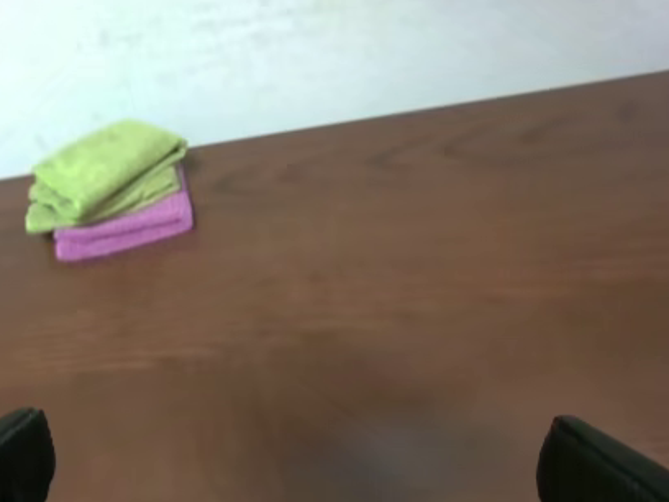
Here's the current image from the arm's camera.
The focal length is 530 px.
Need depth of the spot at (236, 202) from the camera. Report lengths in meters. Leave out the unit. 0.63
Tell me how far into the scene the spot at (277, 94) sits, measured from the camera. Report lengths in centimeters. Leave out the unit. 73
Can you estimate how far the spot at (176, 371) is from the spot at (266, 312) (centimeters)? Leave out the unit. 10
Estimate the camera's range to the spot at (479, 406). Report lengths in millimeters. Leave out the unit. 427
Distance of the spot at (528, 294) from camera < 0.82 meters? yes
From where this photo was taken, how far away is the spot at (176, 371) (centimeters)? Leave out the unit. 46
